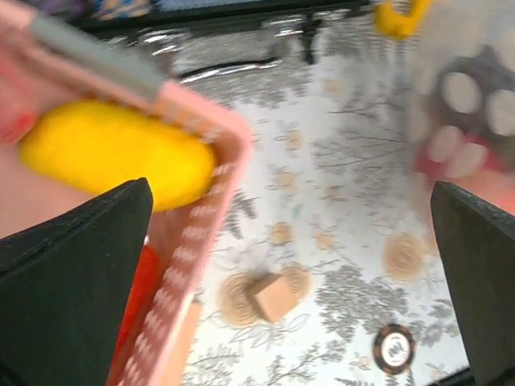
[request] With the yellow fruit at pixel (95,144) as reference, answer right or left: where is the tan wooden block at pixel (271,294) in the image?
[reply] right
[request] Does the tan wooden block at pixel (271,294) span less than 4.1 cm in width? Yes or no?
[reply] yes
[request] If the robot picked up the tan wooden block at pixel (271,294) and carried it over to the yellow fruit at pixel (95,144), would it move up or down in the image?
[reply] up
